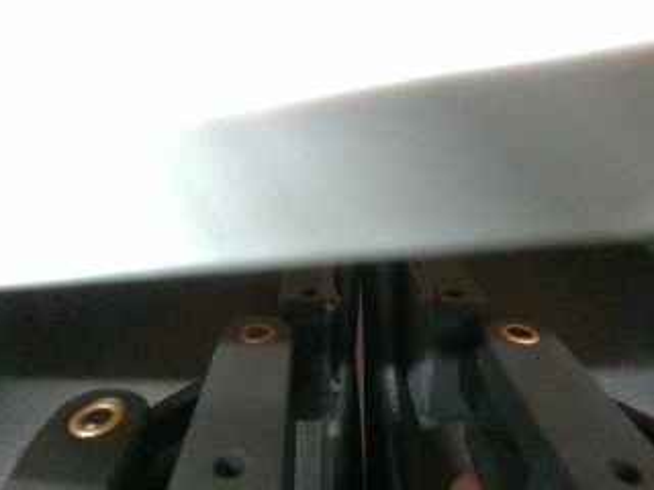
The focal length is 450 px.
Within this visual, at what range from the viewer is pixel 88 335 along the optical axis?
12.5cm

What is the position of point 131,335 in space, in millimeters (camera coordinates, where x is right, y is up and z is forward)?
(-56, -26, 125)

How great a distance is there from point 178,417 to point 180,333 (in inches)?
2.66

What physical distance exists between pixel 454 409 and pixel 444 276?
23 mm

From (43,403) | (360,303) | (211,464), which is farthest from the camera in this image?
(43,403)

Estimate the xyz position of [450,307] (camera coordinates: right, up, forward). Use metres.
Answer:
(0.020, -0.010, 0.073)

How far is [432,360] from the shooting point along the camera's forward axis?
0.074 meters

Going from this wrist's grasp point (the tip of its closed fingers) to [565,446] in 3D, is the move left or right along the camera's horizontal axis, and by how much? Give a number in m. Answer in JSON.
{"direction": "right", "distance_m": 0.019}

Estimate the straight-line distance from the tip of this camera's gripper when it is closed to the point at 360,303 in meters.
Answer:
0.020

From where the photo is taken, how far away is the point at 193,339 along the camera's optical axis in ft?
0.411

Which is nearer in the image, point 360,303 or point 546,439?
point 546,439

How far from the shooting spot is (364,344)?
3.56 inches

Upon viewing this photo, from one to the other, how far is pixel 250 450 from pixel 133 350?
0.288ft

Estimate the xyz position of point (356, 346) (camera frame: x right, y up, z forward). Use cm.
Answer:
(0.6, -2.1, 9.0)

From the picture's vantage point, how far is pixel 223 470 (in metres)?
0.048

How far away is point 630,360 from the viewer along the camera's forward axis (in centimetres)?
11.6

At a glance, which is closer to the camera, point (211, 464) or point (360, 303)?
point (211, 464)

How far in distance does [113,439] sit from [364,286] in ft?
0.183

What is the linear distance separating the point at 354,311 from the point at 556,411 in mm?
45

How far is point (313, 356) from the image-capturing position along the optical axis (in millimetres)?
76

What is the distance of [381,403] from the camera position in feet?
0.277

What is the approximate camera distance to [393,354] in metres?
0.087

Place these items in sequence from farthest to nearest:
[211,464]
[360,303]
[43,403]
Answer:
1. [43,403]
2. [360,303]
3. [211,464]

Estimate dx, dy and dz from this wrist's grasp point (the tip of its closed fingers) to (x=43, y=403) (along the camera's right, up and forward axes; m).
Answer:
(-0.081, -0.035, 0.002)

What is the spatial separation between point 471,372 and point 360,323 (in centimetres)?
2.7
